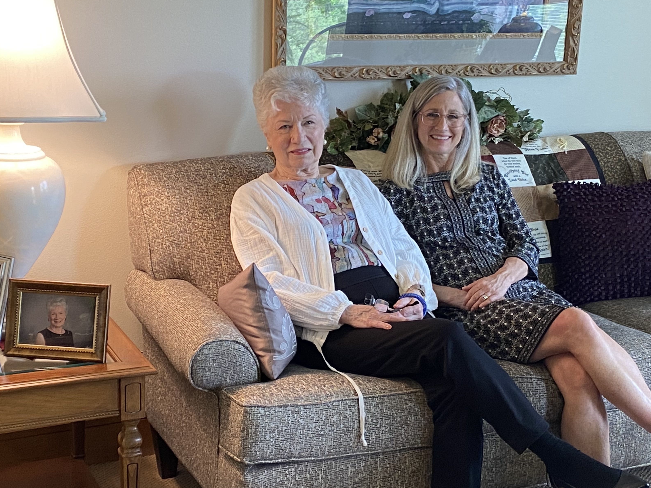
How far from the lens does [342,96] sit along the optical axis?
292 cm

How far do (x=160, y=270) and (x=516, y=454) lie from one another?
107cm

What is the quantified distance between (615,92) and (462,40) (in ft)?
2.38

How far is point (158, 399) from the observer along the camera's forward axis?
2464 mm

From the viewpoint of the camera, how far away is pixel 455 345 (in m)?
2.04

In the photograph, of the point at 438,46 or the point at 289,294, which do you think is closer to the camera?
the point at 289,294

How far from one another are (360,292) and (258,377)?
43cm

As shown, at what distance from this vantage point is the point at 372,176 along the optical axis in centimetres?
271

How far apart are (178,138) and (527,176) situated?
112 cm

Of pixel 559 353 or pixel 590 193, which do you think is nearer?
pixel 559 353

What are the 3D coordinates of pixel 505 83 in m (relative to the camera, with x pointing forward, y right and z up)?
(3.15, 0.64, 0.57)

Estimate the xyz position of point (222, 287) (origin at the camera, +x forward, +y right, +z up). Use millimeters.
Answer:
(2173, -250, -105)

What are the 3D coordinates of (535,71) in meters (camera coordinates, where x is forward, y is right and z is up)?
(3.17, 0.75, 0.61)

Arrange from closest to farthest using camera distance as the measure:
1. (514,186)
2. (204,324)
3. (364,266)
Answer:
(204,324) < (364,266) < (514,186)

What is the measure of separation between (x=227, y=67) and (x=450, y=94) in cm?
68

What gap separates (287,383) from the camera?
2.03 meters

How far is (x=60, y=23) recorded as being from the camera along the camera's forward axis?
2103 mm

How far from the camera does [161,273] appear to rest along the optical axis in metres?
2.48

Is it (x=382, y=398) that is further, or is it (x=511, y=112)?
(x=511, y=112)

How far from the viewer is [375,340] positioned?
84.0 inches

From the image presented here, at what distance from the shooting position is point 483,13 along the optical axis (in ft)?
9.97

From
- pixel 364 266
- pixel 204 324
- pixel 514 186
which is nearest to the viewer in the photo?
pixel 204 324

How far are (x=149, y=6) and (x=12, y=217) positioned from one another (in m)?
0.81
